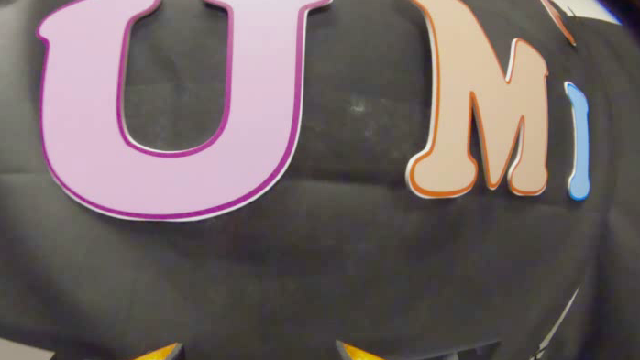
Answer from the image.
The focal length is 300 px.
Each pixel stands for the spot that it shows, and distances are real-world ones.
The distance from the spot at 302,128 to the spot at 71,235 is 10.5 inches.
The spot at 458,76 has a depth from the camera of 11.3 inches.
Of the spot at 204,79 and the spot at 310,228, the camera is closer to the spot at 204,79.
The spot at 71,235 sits 9.0 inches from the camera.
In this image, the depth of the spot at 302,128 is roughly 10.6 inches.
